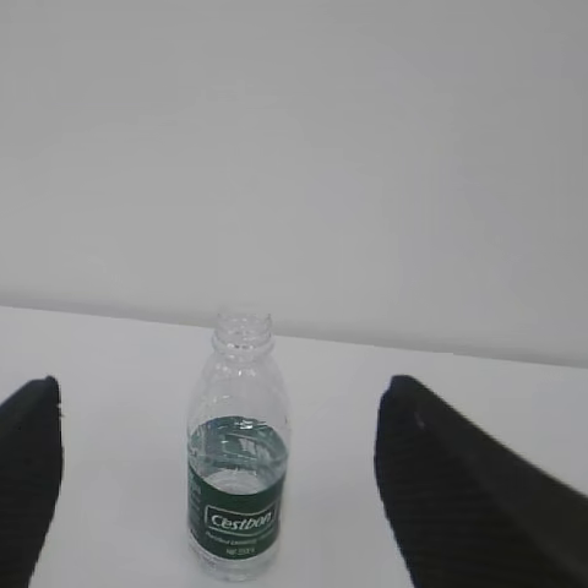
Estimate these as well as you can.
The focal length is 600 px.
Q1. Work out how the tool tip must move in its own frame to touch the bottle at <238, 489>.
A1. Using the gripper's own axes, the move from the fingertips to the bottle at <238, 489> is 0.015 metres to the right, 0.167 metres down and 0.146 metres forward.

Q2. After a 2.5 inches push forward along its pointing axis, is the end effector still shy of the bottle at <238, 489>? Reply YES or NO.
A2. YES

